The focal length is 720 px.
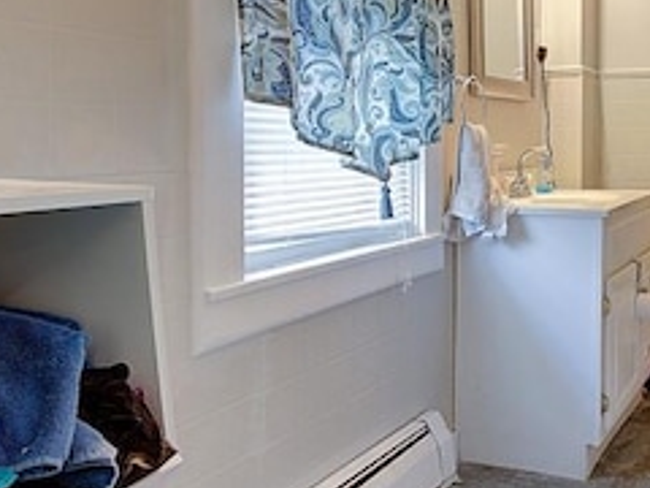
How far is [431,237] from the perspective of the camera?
2.27 m

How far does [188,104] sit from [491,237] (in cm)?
118

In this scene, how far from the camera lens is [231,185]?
163 cm

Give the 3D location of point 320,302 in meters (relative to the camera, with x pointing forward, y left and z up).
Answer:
(1.86, -0.01, -0.14)

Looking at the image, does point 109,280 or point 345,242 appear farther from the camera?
point 345,242

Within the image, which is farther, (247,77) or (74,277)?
(247,77)

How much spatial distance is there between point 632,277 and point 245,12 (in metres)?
1.62

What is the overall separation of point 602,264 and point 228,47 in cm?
127

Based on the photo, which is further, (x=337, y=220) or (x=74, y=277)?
(x=337, y=220)

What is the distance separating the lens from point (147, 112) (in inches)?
57.2

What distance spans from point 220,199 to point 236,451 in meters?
0.54

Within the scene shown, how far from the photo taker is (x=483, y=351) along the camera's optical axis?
2394 mm

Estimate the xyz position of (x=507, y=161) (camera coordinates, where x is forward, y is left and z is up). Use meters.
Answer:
(2.72, -0.71, 0.32)

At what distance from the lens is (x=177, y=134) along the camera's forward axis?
1510 millimetres

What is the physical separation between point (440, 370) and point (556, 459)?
466mm

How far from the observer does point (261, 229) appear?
5.79 feet

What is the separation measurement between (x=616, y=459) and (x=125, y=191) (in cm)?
200

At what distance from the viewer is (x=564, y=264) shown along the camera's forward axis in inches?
85.9

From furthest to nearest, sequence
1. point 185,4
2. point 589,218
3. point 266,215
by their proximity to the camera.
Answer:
1. point 589,218
2. point 266,215
3. point 185,4

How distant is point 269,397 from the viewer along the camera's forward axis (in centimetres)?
177

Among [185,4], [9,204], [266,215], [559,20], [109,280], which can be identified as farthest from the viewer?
[559,20]

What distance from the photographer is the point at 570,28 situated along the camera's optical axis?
2.99 metres

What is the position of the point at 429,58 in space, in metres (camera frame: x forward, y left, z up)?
(2.07, -0.30, 0.54)
